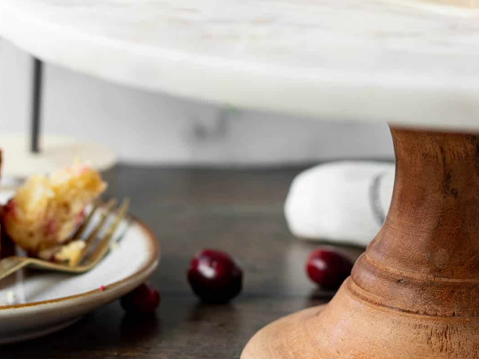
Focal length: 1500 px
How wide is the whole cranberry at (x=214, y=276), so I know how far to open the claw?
approximately 1.7 cm
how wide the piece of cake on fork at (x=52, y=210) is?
approximately 3.4 cm
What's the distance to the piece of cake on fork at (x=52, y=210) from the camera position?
approximately 48.8 cm
